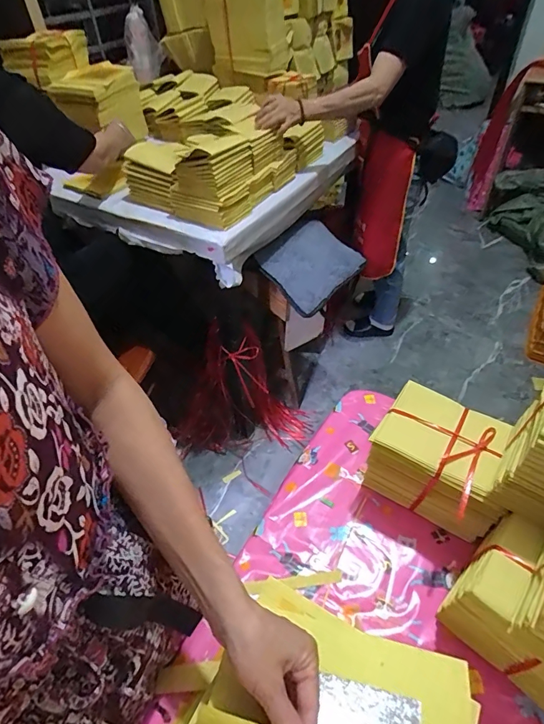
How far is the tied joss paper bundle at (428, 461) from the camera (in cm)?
56.3
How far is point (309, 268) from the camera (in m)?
1.26
